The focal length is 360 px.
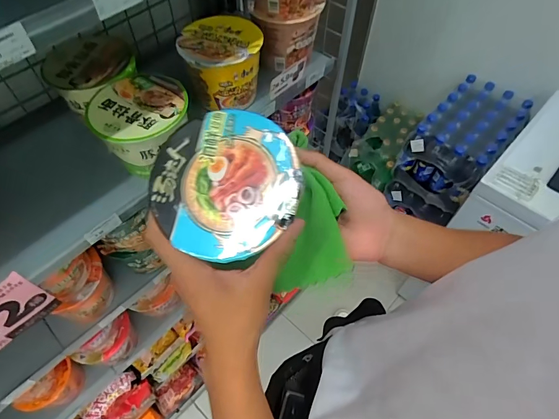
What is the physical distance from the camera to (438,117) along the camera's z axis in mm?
1243

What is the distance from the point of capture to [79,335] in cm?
64.9

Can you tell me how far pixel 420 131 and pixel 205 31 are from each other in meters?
0.840

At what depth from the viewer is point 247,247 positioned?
9.44 inches

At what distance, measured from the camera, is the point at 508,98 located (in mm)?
1279

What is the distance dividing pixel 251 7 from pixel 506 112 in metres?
1.013

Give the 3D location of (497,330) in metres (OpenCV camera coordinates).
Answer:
(0.136, 0.076, 0.229)

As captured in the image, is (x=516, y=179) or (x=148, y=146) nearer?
(x=148, y=146)

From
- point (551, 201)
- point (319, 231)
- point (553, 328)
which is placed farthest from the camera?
point (551, 201)

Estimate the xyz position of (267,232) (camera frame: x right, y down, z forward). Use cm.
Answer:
(-0.8, 1.5, 24.0)

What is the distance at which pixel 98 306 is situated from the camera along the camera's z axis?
670mm

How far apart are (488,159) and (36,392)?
1294 millimetres

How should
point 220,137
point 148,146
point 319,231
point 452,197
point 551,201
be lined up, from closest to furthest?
point 220,137
point 319,231
point 148,146
point 551,201
point 452,197

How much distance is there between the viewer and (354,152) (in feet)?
4.998

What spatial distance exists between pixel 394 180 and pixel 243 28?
3.212 ft

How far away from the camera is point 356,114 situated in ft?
5.452

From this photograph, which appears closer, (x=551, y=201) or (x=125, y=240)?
(x=125, y=240)

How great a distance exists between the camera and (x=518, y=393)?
18.2cm

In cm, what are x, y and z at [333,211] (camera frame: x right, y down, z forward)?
(5.1, 0.3, 34.6)

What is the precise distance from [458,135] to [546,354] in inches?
45.06

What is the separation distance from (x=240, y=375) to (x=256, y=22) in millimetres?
564

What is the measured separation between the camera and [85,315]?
645 mm
